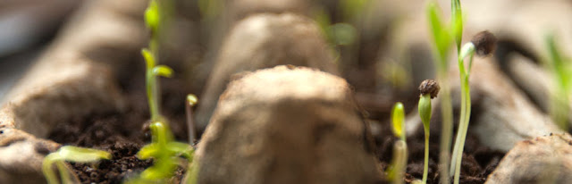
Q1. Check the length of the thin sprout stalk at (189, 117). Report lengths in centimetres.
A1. 1

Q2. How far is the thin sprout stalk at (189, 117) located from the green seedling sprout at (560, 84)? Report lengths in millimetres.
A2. 86

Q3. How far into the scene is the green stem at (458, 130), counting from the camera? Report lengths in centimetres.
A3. 15

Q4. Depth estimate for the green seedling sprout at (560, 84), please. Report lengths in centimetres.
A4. 16

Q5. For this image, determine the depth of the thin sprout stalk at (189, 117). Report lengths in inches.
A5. 6

